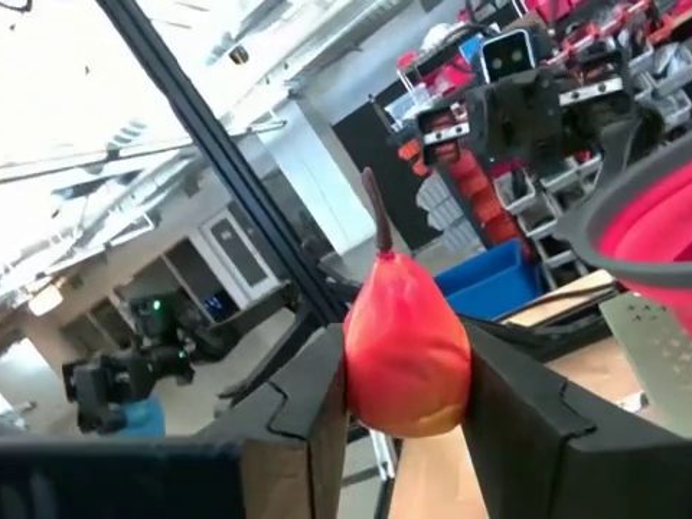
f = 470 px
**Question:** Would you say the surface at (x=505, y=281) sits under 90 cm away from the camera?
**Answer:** no

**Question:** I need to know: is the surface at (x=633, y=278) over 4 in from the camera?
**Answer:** yes

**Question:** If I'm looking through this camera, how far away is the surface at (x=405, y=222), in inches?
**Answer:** approximately 174.5 in

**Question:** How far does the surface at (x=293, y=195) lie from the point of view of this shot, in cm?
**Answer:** approximately 549.8 cm

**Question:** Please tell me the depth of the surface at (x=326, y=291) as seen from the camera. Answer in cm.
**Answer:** approximately 63.2 cm

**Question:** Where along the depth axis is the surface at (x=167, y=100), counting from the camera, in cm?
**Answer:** approximately 59.6 cm

